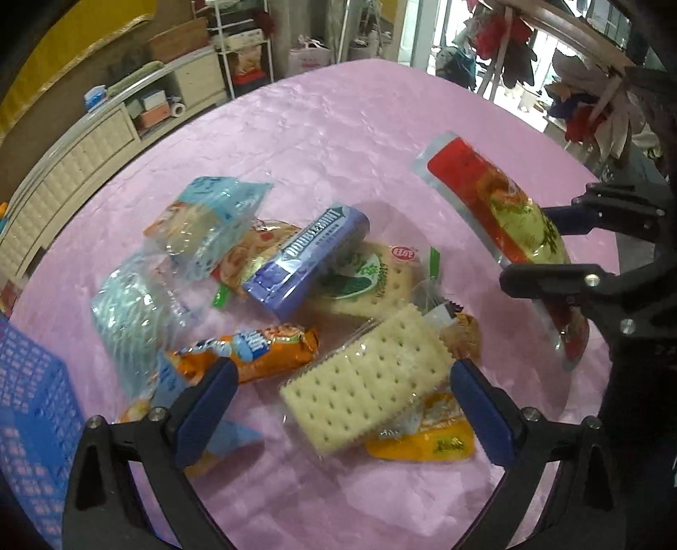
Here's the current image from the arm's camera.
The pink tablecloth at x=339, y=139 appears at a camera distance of 0.23 m.
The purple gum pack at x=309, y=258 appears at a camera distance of 0.12 m.
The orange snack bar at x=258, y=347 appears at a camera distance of 0.11 m.
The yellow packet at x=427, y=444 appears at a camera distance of 0.11 m.
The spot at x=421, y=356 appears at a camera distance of 0.10 m.
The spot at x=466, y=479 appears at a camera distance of 0.10 m.
